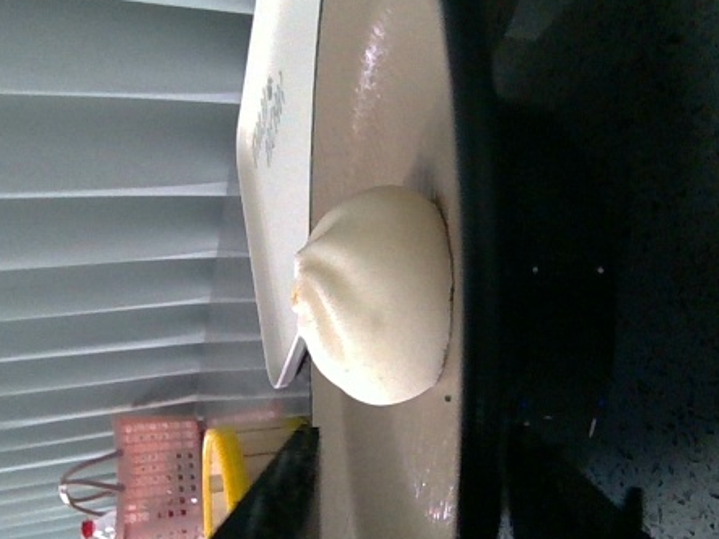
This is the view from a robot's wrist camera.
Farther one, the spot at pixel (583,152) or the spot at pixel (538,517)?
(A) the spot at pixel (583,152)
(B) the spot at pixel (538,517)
(A)
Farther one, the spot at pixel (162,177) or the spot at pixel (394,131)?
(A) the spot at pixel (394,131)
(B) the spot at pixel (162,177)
(B)
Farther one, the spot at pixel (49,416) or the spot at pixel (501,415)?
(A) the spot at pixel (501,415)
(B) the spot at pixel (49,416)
(B)
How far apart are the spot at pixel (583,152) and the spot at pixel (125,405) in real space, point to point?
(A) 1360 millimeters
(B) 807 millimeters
(A)
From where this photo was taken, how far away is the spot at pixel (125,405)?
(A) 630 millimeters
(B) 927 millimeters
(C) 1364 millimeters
(C)
